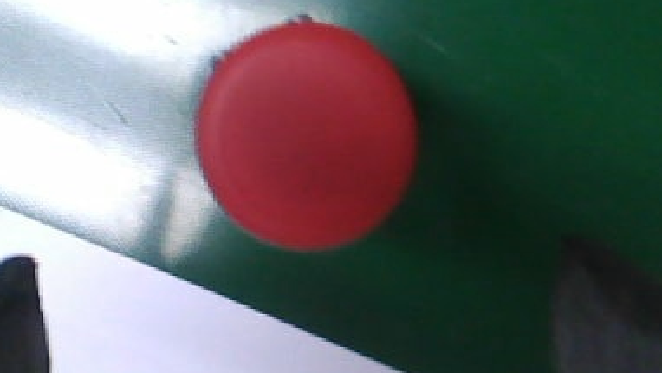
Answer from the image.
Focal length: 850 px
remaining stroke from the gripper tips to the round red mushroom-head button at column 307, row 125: 5.9 centimetres
